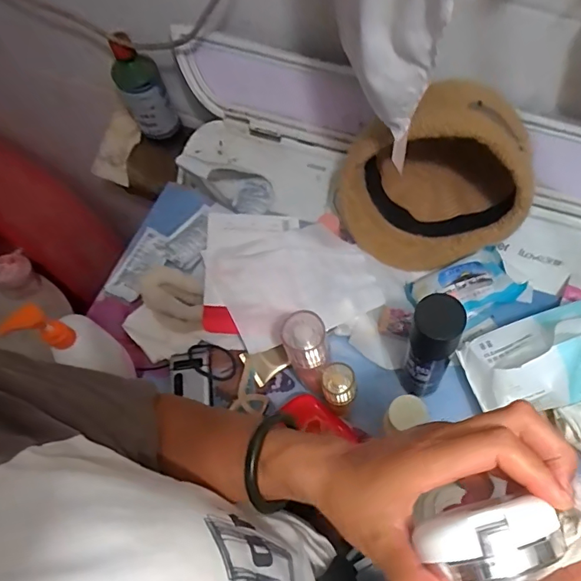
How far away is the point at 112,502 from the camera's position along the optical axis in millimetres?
239

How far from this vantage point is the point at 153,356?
26.29 inches

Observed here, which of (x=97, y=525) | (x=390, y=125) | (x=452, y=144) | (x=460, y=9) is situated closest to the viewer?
(x=97, y=525)

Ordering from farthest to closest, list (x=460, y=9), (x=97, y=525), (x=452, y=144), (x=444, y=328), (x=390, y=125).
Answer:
(x=452, y=144), (x=460, y=9), (x=390, y=125), (x=444, y=328), (x=97, y=525)

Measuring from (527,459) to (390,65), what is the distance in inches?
13.80

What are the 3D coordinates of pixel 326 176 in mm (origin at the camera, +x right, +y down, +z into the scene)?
(61, -166, 740)

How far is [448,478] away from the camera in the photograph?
211 mm

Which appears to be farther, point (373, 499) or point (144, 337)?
point (144, 337)

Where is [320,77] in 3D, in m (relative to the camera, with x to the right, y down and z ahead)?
(0.049, -0.280, 0.686)

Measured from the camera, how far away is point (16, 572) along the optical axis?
7.71 inches

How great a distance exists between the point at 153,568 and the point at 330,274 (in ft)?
1.43

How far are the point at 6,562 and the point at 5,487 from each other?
0.03m

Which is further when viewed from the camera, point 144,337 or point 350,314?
point 144,337

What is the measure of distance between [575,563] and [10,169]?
147.5cm

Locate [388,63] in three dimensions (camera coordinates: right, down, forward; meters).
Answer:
(0.087, -0.188, 0.423)

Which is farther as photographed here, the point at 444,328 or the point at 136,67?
the point at 136,67

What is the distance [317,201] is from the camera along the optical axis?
74.8cm

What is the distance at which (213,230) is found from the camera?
689mm

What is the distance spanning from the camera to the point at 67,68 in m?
1.01

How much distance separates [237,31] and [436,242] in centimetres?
40.6

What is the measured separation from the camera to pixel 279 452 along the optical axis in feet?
0.98

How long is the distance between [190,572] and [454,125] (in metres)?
0.47

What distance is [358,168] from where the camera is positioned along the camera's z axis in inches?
23.53
